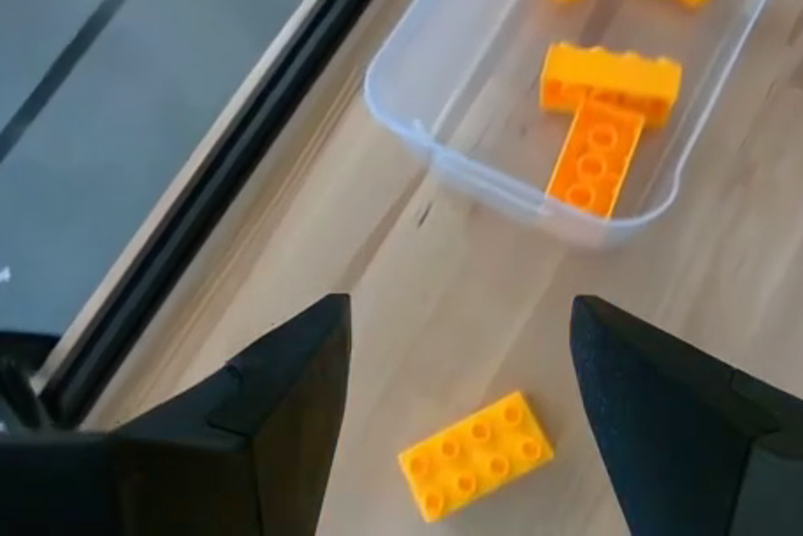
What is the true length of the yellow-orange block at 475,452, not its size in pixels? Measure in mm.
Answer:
Estimated 66 mm.
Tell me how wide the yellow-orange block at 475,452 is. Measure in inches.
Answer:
Somewhere near 1.3 in.
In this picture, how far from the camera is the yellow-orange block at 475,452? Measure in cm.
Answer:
It's about 25.6 cm away.
